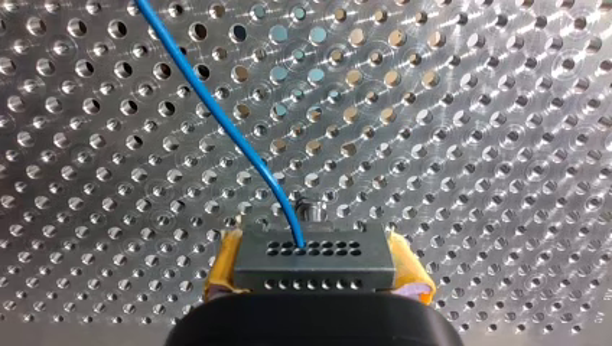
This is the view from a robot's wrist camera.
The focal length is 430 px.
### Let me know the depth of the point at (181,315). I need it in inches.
11.9 inches.

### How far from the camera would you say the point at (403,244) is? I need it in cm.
12.7 centimetres.

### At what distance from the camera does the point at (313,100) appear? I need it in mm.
235 millimetres.

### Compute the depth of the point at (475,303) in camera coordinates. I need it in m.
0.297 metres.

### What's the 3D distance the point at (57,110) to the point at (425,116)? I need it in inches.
8.0 inches.

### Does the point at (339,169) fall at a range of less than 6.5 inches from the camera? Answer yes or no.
No.

